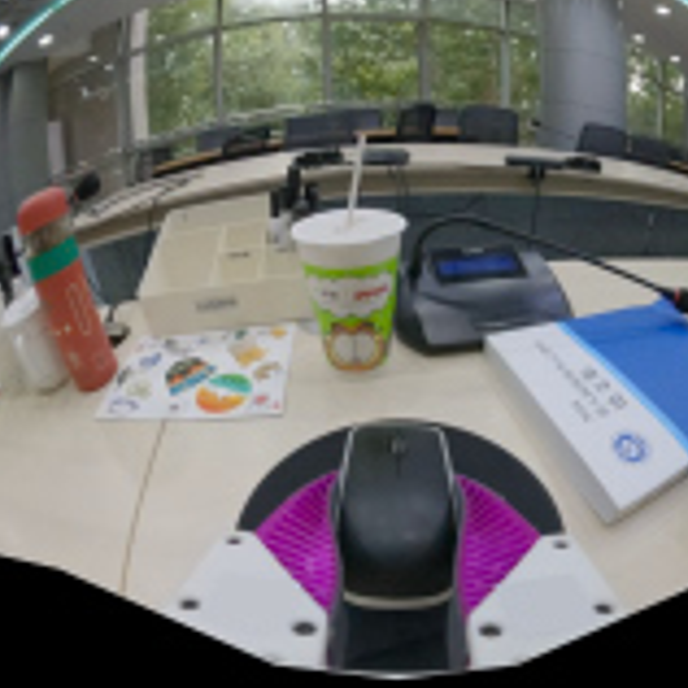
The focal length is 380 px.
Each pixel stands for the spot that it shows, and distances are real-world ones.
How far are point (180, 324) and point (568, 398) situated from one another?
41.6 cm

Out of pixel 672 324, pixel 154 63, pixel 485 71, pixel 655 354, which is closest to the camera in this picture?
pixel 655 354

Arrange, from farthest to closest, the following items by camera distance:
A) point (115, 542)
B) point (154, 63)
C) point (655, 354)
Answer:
point (154, 63), point (655, 354), point (115, 542)

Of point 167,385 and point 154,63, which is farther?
point 154,63

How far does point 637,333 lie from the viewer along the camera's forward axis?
31.4 cm

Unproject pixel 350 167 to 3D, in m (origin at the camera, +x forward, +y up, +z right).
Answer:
(1.318, 0.655, 0.009)

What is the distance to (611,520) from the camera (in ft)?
0.593

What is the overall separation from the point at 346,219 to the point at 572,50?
408.6cm

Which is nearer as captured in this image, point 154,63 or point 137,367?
point 137,367

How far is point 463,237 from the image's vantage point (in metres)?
1.730

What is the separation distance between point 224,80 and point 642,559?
17.753 ft

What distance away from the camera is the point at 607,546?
0.175m

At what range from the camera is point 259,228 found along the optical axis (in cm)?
45.7

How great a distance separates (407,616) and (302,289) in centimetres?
33.8

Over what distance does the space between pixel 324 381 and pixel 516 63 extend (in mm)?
5945

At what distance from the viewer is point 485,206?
151.5 centimetres

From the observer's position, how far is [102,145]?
374.2 centimetres

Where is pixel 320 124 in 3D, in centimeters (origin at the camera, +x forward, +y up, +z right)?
(267.9, 174.0, -24.3)

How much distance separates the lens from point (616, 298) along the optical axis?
1.406 feet

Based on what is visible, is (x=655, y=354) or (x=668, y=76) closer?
(x=655, y=354)

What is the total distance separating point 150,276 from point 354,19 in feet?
17.014

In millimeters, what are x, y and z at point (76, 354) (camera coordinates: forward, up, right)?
(332, -14, -292)

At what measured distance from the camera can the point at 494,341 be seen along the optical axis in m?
0.337
